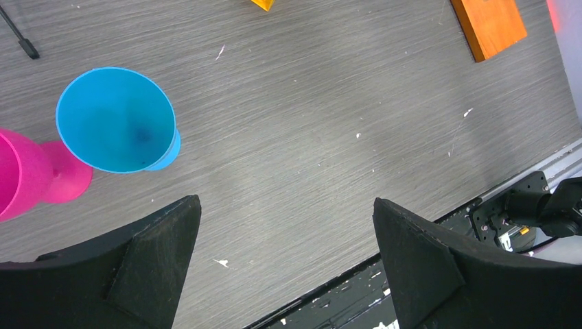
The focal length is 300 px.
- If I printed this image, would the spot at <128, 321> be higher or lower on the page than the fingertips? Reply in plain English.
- In the image, the spot at <128, 321> appears lower than the fingertips.
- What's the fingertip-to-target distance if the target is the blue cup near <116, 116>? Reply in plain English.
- The blue cup near <116, 116> sits 239 mm from the gripper's fingertips.
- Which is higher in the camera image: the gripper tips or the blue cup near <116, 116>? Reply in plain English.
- The blue cup near <116, 116> is higher in the camera image.
